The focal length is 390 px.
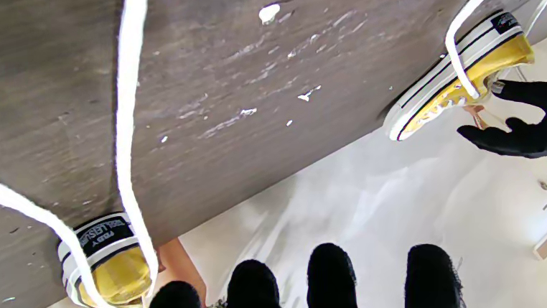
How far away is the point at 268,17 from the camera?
187 mm

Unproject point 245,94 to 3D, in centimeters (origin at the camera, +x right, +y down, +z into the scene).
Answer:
(-1.7, -3.6, 24.9)

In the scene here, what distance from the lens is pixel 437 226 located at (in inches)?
27.70

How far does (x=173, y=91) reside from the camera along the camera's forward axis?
199mm

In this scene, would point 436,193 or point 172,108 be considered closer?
point 172,108

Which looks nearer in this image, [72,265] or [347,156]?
[72,265]

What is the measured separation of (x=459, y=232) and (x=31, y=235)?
2.241 ft

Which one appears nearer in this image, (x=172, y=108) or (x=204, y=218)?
(x=172, y=108)

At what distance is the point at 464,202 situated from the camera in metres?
0.736

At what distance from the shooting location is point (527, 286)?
705 millimetres

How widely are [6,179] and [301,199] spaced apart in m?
0.489

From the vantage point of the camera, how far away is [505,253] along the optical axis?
71.9cm

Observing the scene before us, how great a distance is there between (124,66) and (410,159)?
66.9cm

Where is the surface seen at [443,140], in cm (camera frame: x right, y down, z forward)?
(34.7, -2.7, 78.1)

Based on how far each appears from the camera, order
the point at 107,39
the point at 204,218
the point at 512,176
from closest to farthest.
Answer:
the point at 107,39 < the point at 204,218 < the point at 512,176

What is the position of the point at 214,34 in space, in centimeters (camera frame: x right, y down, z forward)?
(-2.5, -5.1, 17.7)

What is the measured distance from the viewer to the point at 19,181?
0.655 ft

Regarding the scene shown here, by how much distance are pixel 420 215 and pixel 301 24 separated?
0.583 metres

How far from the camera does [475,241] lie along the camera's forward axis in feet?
2.330

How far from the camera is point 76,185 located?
0.238 m

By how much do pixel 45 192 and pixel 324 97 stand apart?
0.227 metres

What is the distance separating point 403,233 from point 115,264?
1.717 feet

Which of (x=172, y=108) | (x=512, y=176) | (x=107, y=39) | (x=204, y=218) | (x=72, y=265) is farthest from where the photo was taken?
(x=512, y=176)
